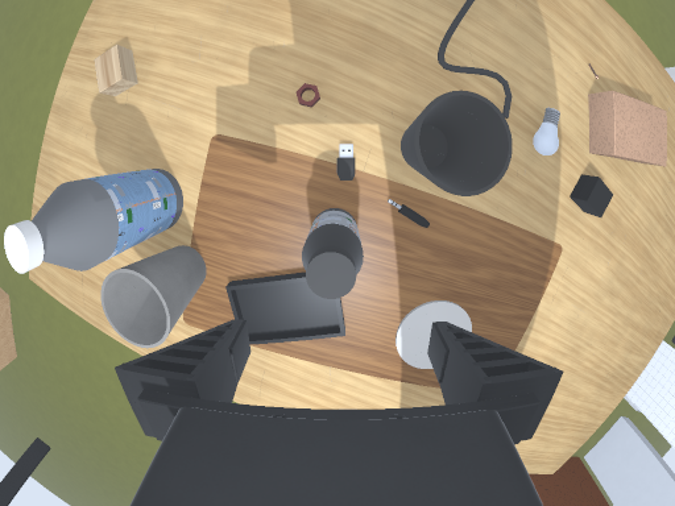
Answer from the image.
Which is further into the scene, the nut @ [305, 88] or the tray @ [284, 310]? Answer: The tray.
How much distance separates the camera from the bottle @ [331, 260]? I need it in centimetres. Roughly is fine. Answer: 19 cm.
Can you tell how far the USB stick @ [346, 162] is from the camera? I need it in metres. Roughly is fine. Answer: 0.28 m.
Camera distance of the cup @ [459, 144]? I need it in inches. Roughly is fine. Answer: 10 in.
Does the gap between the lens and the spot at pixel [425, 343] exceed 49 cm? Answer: No.
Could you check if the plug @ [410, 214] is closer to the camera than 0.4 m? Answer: Yes.
